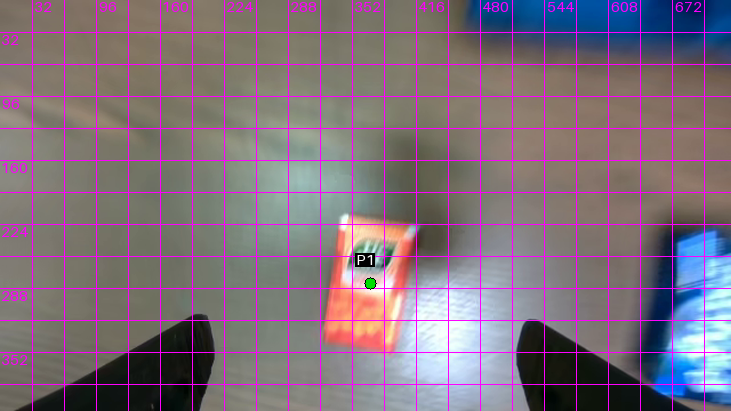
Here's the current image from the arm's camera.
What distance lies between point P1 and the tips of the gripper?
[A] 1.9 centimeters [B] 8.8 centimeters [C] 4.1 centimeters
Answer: [B] 8.8 centimeters
